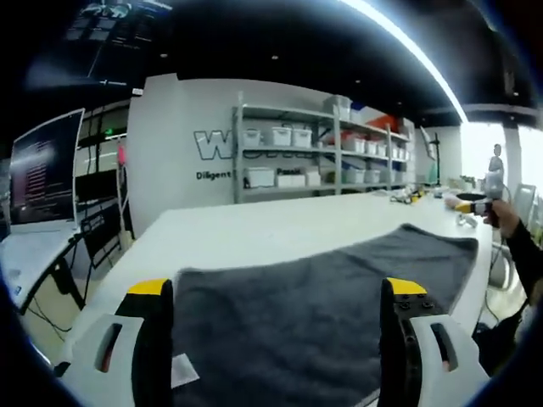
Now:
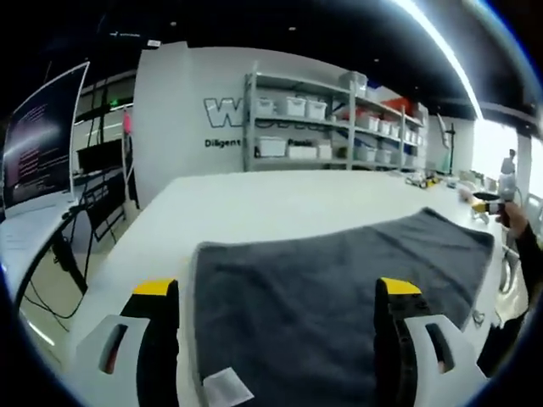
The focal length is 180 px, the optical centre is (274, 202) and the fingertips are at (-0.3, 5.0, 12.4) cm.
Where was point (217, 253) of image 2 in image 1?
[196, 277]
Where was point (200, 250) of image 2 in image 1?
[182, 274]
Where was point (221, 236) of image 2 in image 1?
[202, 263]
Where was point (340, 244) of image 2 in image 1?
[307, 268]
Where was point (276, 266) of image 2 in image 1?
[243, 288]
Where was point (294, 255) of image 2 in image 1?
[261, 279]
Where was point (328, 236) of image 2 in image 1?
[295, 261]
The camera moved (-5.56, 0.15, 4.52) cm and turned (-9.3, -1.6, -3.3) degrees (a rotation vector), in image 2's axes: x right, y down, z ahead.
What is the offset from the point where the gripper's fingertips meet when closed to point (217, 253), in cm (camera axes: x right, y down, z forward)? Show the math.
Match in image 1: (196, 277)
Lens distortion: too large to triangulate
Depth: about 28.1 cm
Right of the camera: about -9.5 cm
Down from the camera: about 8.5 cm
From the fingertips = (right, down, depth) - fingertips = (-9.5, 8.5, 28.1) - (-0.3, 5.0, 12.4) = (-9.2, 3.5, 15.7) cm
Between the fingers? no
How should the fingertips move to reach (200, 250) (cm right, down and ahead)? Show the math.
Match in image 1: (182, 274)
Lens distortion: too large to triangulate
Depth: about 27.8 cm
Right of the camera: about -12.5 cm
Down from the camera: about 8.1 cm
From the fingertips = (right, down, depth) - fingertips = (-12.5, 8.1, 27.8) - (-0.3, 5.0, 12.4) = (-12.2, 3.1, 15.4) cm
Between the fingers? no
